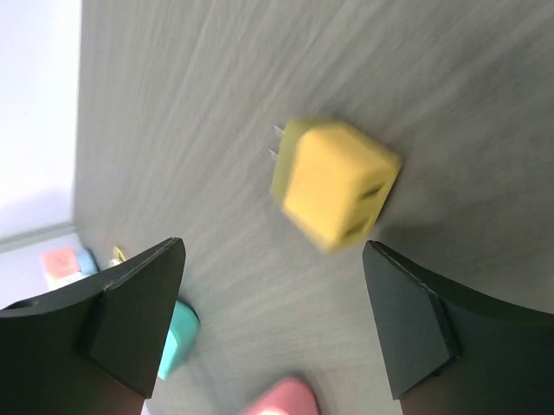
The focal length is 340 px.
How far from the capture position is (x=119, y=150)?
390mm

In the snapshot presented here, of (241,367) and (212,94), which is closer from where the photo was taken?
(212,94)

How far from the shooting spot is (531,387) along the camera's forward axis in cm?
5.6

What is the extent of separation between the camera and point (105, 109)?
38.6 centimetres

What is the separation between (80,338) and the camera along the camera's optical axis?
72 millimetres

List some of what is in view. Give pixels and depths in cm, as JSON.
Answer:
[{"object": "yellow plug", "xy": [337, 181], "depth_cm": 12.4}]

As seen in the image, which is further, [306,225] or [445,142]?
[306,225]

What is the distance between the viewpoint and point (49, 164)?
597mm

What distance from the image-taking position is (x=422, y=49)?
0.377 ft

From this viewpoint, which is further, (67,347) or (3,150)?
(3,150)

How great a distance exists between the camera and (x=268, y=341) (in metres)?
0.252

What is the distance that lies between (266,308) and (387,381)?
9.7 centimetres

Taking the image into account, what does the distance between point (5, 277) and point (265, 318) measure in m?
0.807

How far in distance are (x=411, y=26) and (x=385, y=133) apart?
3.8 cm

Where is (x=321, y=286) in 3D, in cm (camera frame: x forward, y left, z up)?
(18.9, -2.4, -4.4)

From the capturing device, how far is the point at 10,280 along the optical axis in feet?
2.519

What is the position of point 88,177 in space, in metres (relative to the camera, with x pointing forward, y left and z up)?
(0.548, 0.308, 0.048)
